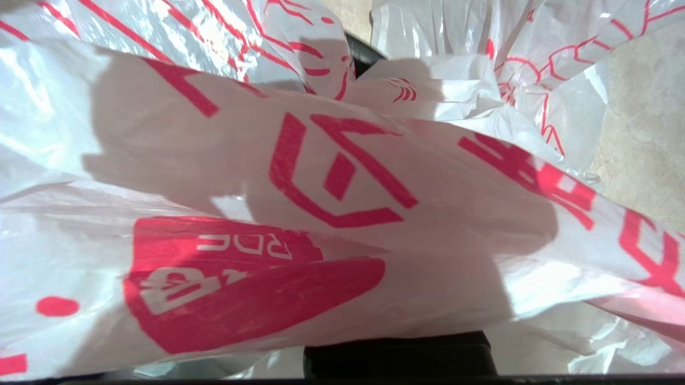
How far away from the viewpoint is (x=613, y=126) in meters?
0.394

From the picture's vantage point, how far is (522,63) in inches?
9.59

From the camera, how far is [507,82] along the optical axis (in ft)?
0.828

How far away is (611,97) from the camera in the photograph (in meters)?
0.389

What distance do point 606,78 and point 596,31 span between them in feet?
0.455

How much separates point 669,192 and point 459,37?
330mm

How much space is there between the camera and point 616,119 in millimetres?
393

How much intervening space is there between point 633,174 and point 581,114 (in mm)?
156

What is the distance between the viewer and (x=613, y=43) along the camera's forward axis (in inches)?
9.01

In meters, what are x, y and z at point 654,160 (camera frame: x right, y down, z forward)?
(0.360, -0.039, 0.398)

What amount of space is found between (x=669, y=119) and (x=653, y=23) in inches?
9.63

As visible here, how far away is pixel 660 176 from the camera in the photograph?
40.0cm

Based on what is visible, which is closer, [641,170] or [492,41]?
[492,41]

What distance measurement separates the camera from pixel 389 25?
35.6cm

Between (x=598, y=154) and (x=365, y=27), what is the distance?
0.305 metres

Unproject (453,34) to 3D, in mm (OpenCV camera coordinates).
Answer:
(95, -141, 304)

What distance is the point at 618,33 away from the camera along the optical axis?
0.224 m

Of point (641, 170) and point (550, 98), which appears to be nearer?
point (550, 98)

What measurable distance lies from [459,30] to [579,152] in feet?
0.537

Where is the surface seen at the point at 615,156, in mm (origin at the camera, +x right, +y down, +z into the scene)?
(314, -43, 398)
